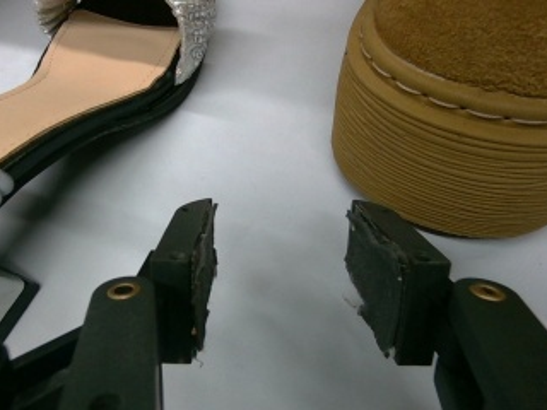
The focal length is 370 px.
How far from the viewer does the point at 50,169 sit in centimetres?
15.5

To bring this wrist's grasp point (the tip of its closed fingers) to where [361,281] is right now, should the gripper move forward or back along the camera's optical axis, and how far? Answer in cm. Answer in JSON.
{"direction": "back", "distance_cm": 2.5}

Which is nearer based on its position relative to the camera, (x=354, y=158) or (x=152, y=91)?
(x=354, y=158)

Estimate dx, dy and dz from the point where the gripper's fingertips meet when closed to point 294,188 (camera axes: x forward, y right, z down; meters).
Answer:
(0.028, 0.007, -0.013)

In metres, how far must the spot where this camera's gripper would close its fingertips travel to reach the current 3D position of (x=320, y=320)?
0.032

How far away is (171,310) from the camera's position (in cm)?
7.0

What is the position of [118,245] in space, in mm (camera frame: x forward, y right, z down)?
(133, -57, 15)

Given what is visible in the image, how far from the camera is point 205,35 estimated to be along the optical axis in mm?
165

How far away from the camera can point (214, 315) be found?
0.385 feet

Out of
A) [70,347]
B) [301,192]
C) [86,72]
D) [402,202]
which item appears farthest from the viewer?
[86,72]

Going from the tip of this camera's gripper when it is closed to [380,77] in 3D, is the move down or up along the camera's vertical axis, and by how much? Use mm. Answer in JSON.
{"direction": "up", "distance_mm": 42}

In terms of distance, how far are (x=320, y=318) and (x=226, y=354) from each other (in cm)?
3.1

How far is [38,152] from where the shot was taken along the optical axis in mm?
114

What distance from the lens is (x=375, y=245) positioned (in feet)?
0.259

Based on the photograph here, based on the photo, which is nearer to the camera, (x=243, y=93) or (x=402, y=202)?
(x=402, y=202)

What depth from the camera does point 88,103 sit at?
0.137m

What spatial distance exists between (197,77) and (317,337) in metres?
0.133

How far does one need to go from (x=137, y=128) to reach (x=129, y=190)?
1.35 inches

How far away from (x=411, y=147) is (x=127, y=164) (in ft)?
0.364

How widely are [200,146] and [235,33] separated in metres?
0.079

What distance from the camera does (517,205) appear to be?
10.7cm

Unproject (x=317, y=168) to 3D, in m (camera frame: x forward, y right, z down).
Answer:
(0.145, 0.017, -0.014)

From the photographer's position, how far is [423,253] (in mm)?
71

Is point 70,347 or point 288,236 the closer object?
point 70,347

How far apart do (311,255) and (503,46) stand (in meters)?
0.076

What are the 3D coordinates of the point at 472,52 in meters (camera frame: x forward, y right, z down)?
(0.087, 0.045, -0.035)

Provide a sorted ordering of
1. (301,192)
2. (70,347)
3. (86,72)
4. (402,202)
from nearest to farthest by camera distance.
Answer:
(70,347)
(402,202)
(301,192)
(86,72)
